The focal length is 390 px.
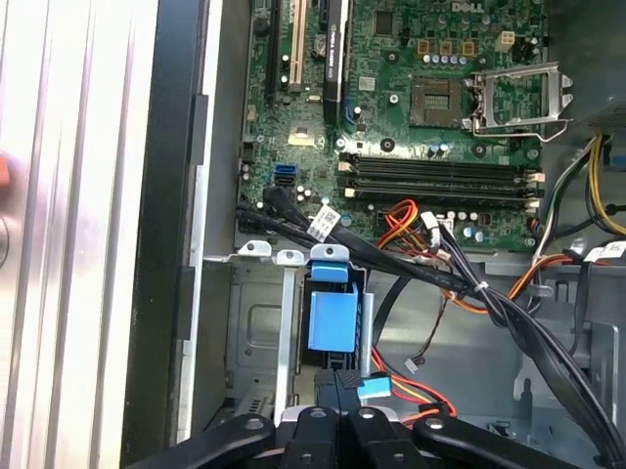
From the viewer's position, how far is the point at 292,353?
0.593ft

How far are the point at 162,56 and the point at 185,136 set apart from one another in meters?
0.037

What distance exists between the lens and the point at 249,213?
275mm

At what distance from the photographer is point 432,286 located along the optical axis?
32.9cm

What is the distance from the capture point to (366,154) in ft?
1.051

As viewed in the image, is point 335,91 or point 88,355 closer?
point 335,91

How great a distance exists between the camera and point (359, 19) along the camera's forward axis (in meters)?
0.328

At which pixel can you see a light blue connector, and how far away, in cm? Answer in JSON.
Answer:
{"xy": [375, 388], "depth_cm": 18.0}

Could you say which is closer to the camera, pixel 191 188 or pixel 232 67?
pixel 191 188

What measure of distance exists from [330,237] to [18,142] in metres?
0.311

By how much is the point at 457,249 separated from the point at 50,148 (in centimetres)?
35.9

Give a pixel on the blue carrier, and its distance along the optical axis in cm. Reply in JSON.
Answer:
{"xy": [333, 318], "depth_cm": 17.5}

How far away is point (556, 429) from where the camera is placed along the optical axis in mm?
278

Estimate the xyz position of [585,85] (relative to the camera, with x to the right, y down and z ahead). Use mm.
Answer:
(196, -110, 274)

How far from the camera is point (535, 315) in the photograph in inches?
11.21

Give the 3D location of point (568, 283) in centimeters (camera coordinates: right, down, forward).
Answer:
(17.5, 3.1, 26.1)

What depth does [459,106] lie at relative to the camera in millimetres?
318

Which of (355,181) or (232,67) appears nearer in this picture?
(232,67)

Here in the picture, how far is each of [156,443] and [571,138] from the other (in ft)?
1.166

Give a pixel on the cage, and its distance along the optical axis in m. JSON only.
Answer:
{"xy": [256, 327], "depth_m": 0.329}
